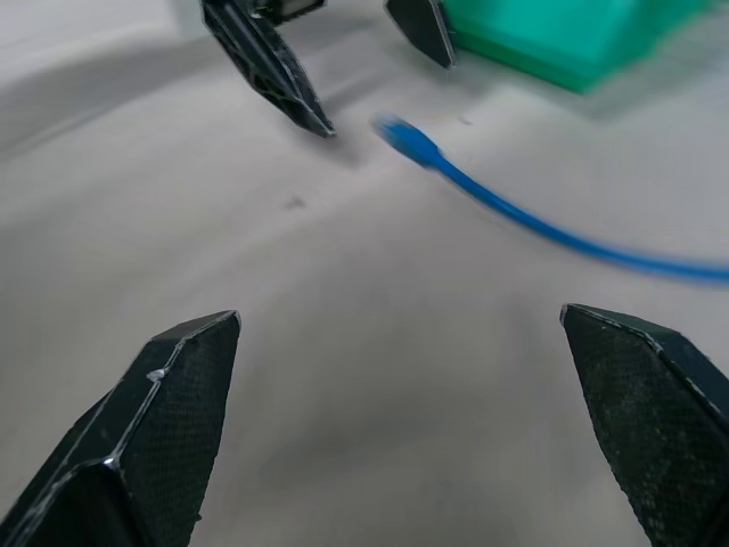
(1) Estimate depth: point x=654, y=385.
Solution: Around 0.070 meters
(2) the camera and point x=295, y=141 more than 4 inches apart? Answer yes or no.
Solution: Yes
